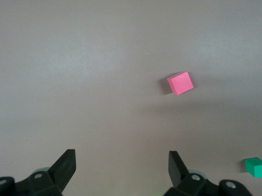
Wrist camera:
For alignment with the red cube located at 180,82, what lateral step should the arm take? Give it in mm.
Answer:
170 mm right, more or less.
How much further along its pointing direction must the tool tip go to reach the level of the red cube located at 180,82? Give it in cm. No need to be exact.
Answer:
I'd say 37 cm.
